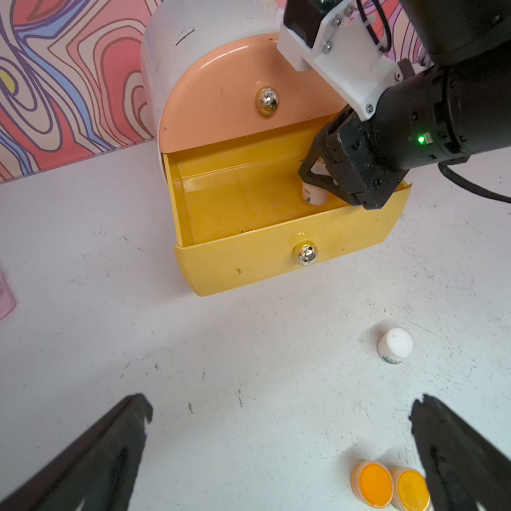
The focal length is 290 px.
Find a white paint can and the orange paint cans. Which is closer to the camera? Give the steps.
White paint can: pixel (396, 345), depth ≈ 32.8 cm
Orange paint cans: pixel (374, 484), depth ≈ 26.3 cm
Comparison: 26.3 < 32.8
Answer: orange paint cans
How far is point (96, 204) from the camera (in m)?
0.477
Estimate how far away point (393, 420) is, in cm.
31.9
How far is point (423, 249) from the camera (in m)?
0.442
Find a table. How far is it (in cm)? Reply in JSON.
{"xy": [89, 274], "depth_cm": 40.8}
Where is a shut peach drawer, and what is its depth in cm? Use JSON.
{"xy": [221, 97], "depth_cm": 26.2}
